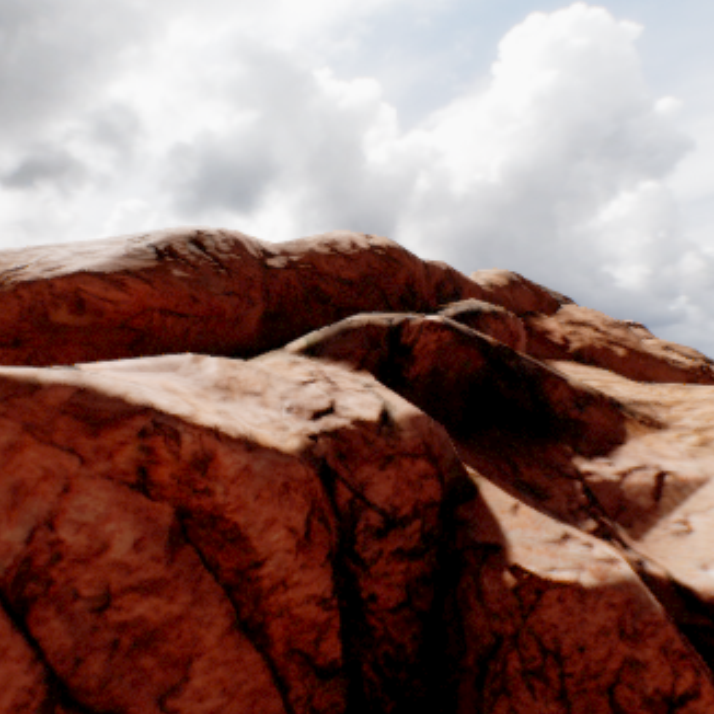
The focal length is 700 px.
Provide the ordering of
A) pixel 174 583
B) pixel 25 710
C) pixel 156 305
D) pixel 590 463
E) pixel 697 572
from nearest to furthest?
pixel 25 710 < pixel 174 583 < pixel 697 572 < pixel 590 463 < pixel 156 305

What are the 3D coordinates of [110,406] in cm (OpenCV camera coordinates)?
(-500, 96, 1389)

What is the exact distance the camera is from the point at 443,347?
23393 mm

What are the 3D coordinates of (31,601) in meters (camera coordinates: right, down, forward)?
(-5.53, 4.09, 11.85)

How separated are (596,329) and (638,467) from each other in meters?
17.7

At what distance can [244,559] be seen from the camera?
1434cm

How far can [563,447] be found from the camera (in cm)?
2242

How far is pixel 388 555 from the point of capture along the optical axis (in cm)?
1659

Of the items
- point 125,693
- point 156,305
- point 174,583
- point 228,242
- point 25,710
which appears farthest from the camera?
point 228,242

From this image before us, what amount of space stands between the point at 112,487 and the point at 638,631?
1118 centimetres

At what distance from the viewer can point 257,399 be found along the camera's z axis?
1830cm

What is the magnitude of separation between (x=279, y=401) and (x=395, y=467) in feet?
11.1

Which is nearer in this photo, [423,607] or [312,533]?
[312,533]

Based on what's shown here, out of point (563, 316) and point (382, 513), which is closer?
point (382, 513)

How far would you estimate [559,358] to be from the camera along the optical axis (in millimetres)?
34870

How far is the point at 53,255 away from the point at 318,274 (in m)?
10.1

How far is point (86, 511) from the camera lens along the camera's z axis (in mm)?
13068

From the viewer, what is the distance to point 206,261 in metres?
26.0

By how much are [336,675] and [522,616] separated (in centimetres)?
413

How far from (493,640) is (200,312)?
1471cm

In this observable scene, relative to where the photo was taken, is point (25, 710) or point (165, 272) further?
point (165, 272)

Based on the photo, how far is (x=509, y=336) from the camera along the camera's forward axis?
29.6 m

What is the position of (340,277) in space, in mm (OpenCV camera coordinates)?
(-762, -3316, 28234)
